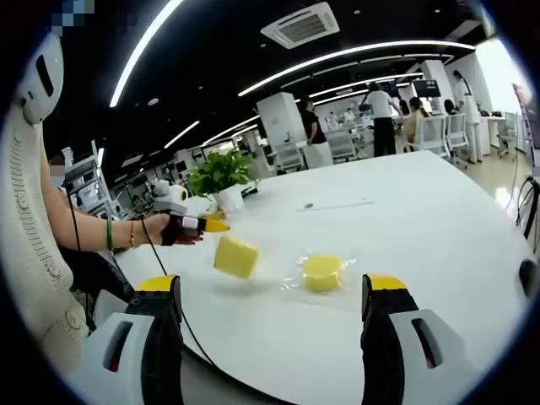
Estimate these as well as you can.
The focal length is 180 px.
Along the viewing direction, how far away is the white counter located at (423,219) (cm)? about 33.3 centimeters
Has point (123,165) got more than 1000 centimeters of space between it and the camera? no
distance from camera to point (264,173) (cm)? about 518.7 centimeters
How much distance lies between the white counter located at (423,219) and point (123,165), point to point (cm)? about 668.4 centimeters
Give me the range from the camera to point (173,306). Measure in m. about 0.071 meters
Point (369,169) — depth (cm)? about 81.7 centimeters
